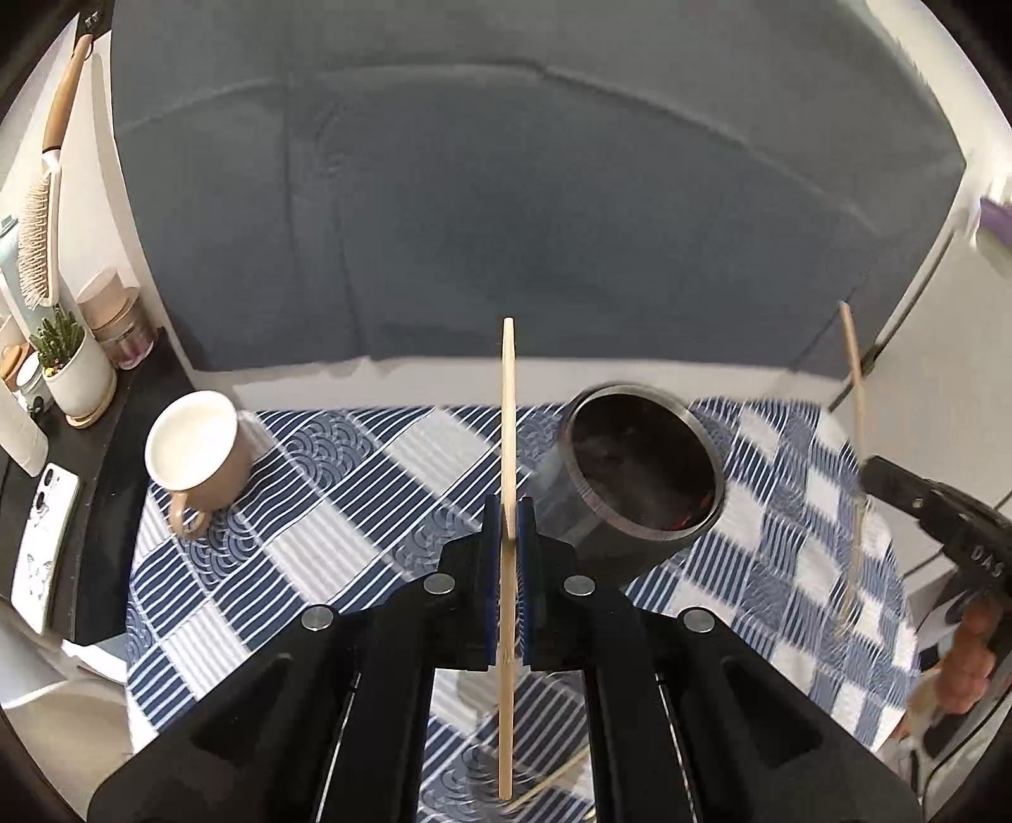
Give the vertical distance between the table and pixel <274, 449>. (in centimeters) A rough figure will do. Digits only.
0
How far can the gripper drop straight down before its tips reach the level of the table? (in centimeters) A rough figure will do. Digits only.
19
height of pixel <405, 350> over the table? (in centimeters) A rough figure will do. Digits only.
2
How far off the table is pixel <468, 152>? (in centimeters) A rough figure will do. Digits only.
24
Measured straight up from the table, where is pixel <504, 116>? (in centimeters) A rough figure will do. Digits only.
27
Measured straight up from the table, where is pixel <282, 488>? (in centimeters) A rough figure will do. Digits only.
0
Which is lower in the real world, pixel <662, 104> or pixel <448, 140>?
pixel <448, 140>
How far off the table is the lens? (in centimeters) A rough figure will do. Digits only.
31
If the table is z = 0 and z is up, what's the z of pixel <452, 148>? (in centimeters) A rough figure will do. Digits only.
24
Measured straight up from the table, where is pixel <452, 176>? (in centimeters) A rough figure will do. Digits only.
22
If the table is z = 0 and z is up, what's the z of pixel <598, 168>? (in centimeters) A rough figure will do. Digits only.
25
